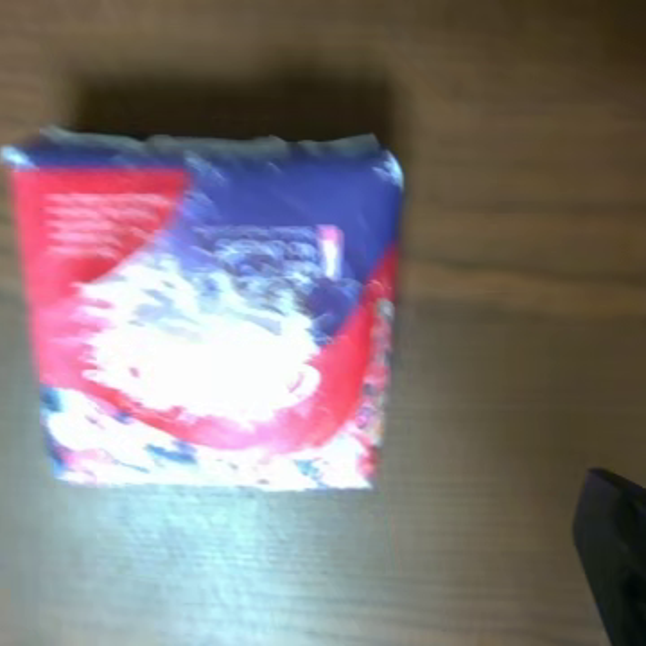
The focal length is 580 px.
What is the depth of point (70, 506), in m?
0.281
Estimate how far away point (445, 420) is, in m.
0.266
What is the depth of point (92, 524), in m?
0.283
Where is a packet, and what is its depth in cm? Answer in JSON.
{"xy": [210, 244], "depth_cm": 18.8}
